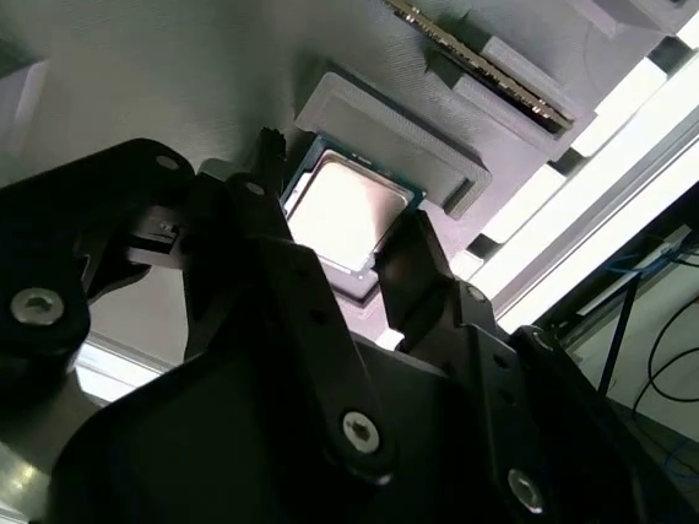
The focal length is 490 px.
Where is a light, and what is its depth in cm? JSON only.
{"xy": [545, 183], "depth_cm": 16.3}
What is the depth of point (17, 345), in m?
0.060
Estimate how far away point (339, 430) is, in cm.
6.2
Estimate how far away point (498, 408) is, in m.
0.079
